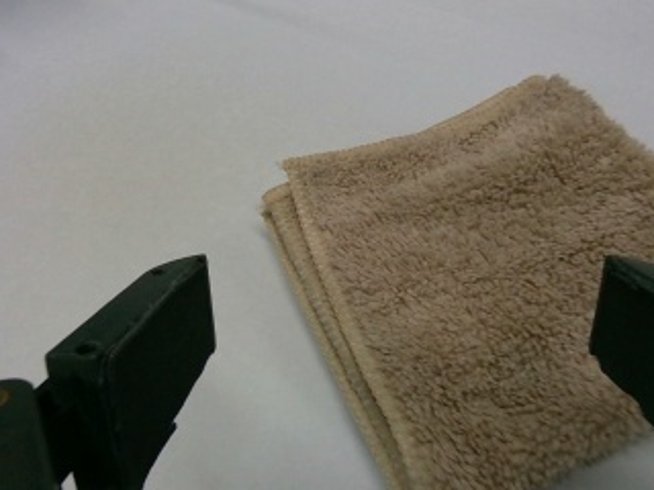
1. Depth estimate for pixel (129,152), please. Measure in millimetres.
228 mm
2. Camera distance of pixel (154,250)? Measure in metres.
0.187 m
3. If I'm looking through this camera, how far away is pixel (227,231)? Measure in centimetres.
18.5 cm
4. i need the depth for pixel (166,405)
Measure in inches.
3.0 in
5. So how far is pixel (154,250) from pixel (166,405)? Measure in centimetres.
12.2 cm
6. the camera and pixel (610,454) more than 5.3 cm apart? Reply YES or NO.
YES
